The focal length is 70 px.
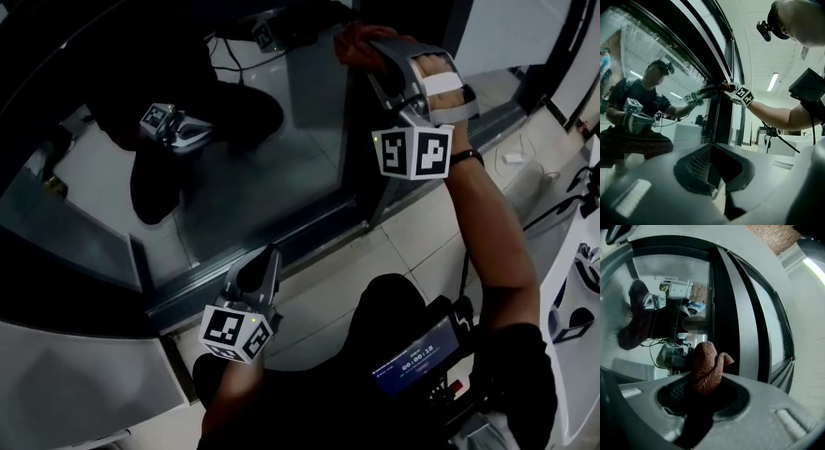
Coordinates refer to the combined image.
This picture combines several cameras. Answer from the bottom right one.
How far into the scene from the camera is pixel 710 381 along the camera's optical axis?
0.234ft

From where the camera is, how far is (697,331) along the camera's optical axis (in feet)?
0.87

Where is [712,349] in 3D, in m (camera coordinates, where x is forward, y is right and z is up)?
(0.097, 0.000, -0.018)

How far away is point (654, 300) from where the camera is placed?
0.32m

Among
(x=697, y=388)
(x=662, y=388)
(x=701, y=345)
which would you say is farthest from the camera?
(x=701, y=345)

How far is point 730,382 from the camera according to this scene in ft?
0.23

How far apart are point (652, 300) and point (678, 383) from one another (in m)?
0.53

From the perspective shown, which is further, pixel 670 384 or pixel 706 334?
pixel 706 334

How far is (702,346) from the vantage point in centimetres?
9.6

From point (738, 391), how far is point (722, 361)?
0.149ft

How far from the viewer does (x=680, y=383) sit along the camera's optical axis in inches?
2.47

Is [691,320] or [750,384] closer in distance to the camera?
[750,384]

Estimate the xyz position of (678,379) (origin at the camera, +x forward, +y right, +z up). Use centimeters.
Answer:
(6.7, -4.0, -5.1)

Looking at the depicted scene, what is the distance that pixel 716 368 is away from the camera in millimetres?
81

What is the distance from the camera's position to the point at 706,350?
93 millimetres

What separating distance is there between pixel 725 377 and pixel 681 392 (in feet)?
0.19

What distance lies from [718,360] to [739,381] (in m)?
0.04
